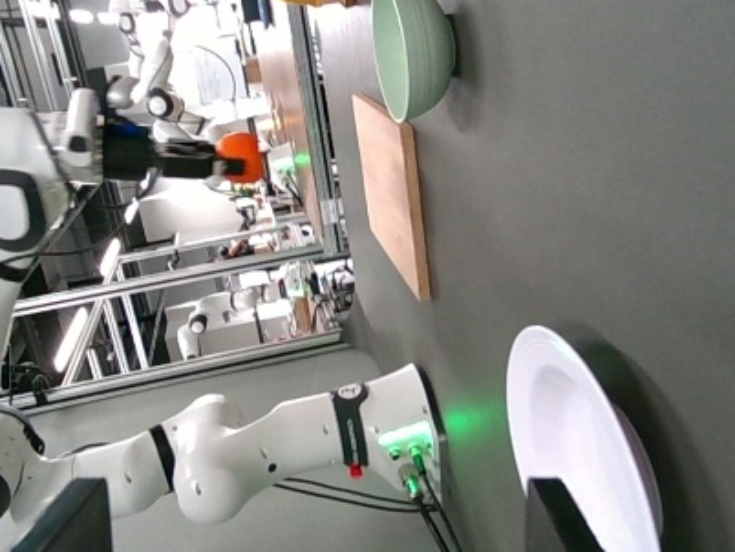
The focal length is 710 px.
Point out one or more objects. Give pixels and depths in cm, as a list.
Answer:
- plate [582,443]: 52.7 cm

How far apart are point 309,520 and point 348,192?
65.3cm

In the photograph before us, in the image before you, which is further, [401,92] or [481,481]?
[481,481]

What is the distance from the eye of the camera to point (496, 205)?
625mm

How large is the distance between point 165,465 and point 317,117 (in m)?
1.171

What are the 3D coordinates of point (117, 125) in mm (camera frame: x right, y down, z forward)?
(-284, -172, 790)

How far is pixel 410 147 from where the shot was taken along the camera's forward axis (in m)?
0.878

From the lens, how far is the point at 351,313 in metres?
1.727

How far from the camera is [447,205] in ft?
2.569

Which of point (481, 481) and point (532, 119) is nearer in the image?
point (532, 119)

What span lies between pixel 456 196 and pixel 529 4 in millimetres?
277

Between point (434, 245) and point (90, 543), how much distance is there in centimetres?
75.2

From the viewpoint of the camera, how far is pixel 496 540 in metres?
0.863

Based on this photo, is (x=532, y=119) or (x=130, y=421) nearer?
(x=532, y=119)

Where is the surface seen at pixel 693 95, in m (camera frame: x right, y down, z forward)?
(0.153, -0.085, 0.331)

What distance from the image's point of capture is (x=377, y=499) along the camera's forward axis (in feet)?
3.848

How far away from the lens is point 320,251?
7.290 feet

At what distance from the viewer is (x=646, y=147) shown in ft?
1.241
